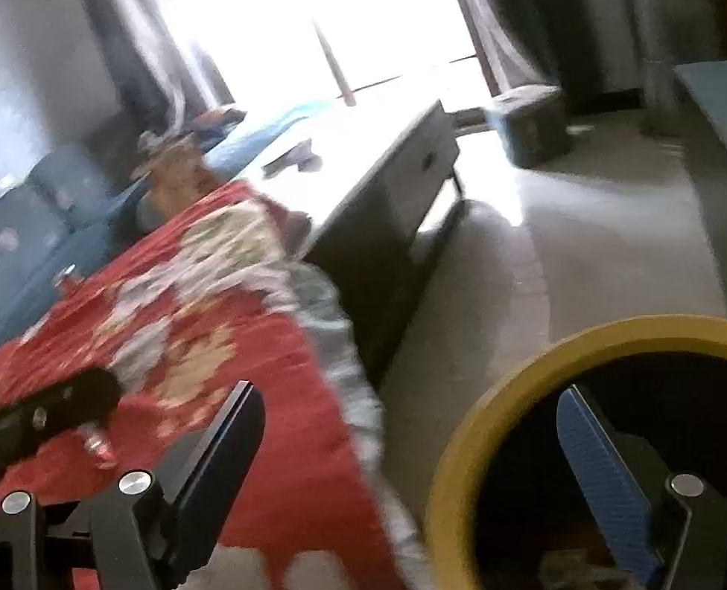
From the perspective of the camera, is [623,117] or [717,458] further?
[623,117]

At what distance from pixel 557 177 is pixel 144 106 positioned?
2.390 metres

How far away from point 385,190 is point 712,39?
129.7 centimetres

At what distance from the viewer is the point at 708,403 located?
0.270 m

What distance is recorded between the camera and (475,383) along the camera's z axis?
1002 mm

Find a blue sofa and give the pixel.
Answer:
(6, 239)

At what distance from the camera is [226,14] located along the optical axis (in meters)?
2.343

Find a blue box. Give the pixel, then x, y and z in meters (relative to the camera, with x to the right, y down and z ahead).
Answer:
(527, 120), at (0.596, -0.645, 1.518)

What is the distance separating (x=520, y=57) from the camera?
160.1cm

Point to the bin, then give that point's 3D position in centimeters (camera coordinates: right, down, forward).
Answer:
(639, 334), at (20.0, 3.1, 29.0)

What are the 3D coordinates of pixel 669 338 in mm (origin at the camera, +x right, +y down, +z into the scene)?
(219, 35, 275)

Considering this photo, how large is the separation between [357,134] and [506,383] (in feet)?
3.895

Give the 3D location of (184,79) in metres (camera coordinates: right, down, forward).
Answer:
(-1.159, -1.328, 2.489)

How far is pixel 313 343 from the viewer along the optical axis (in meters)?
0.410

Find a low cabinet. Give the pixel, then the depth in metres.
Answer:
(386, 172), 1.118 metres

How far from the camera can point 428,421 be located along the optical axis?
3.193ft

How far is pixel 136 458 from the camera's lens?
0.317m

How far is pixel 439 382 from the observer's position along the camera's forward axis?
3.442 ft

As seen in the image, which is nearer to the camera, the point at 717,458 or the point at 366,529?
the point at 366,529

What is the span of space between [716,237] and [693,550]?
0.991 m

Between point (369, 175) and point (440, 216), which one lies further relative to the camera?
point (440, 216)
